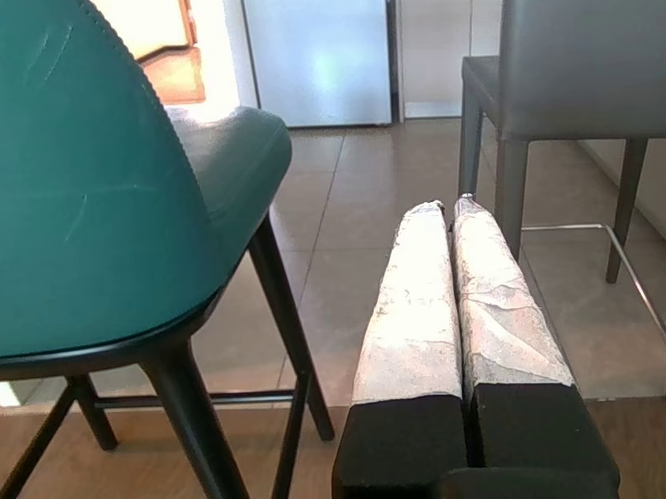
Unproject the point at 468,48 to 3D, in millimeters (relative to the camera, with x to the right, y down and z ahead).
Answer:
(614, -909, 2305)

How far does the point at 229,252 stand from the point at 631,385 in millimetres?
931

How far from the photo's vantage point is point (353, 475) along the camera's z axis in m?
0.068

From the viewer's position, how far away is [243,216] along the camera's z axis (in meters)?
0.477

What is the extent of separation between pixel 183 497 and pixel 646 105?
3.094ft

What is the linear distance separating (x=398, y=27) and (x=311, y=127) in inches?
24.25

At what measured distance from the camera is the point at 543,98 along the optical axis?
693mm

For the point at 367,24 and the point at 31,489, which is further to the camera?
the point at 367,24

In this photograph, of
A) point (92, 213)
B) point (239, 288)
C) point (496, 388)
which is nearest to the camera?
point (496, 388)

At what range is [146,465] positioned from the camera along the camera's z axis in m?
0.977

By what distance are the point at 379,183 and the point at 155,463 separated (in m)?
1.293

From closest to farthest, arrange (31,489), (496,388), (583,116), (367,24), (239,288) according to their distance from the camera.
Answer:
(496,388) < (583,116) < (31,489) < (239,288) < (367,24)

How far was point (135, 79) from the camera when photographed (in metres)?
0.307

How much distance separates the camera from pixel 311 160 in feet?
7.500

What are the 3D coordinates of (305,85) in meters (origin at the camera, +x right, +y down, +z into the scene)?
(-0.116, -0.735, 2.380)

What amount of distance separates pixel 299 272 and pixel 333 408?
20.74 inches

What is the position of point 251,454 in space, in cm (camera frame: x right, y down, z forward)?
(-14.5, 37.2, 98.4)

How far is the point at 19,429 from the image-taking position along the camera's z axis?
1108mm

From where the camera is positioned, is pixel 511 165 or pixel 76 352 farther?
pixel 511 165

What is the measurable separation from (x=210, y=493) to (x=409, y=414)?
0.487 m

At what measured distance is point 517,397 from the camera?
0.245 feet

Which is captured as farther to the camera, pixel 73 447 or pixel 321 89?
pixel 321 89

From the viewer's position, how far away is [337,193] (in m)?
1.958
